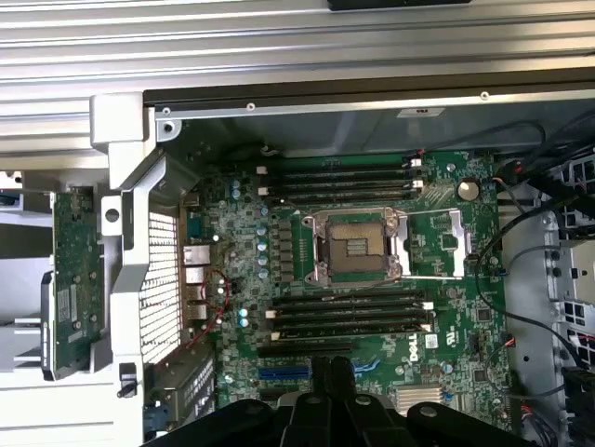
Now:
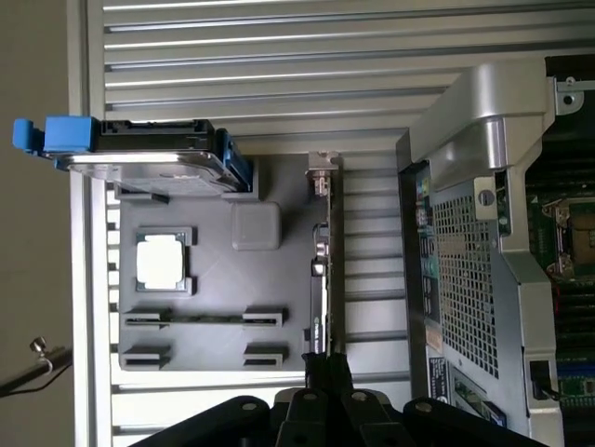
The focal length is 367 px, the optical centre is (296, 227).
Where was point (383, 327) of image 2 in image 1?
hidden
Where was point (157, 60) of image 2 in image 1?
out of view
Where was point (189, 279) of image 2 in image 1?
out of view
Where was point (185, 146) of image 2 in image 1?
out of view
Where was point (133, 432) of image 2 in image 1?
out of view
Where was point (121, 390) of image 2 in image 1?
out of view
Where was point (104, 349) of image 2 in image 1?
out of view
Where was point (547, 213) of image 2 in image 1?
[307, 224]
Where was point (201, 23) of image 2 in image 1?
[1, 44]
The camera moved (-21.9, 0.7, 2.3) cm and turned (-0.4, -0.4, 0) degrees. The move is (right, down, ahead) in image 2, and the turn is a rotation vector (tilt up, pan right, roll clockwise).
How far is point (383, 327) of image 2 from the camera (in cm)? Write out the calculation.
Same point in image 1: hidden, so can't triangulate
Depth by eye ≈ 35.5 cm
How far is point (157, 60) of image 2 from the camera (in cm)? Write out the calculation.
Same point in image 1: out of view, so can't triangulate
Depth by eye ≈ 37.1 cm
